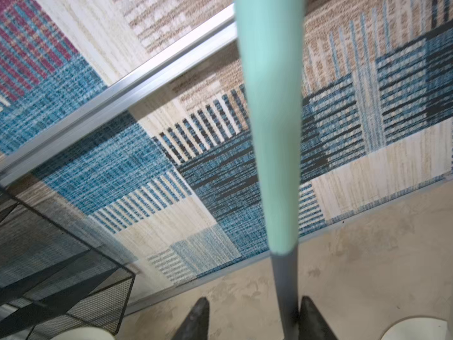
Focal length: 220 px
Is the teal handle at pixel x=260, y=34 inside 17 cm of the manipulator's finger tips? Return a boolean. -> True
